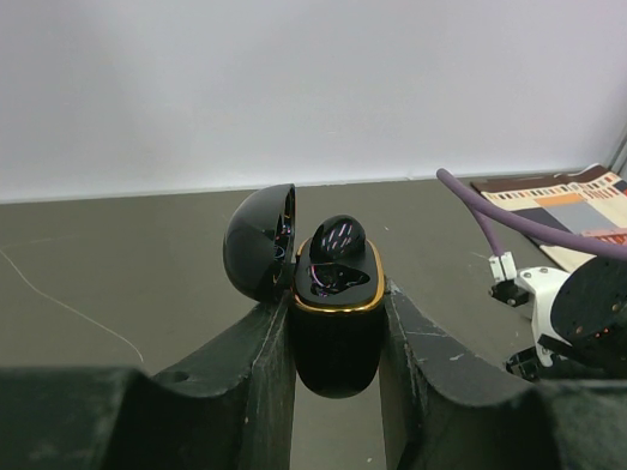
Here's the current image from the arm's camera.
<question>What's the distance from my viewpoint to pixel x=154, y=48? In centimetres, please.</question>
<answer>approx. 57.0 centimeters</answer>
<question>Looking from the camera, how much further away is pixel x=505, y=49 than pixel x=368, y=456? In centimetres, please.</question>
<answer>approx. 32.5 centimeters</answer>
<question>Pixel x=197, y=463 or pixel x=185, y=0, farther from camera?</question>
<answer>pixel x=185, y=0</answer>
<question>How far away does pixel x=343, y=306 sit from the point where this was shot? In centimetres, please.</question>
<answer>approx. 11.4 centimeters</answer>
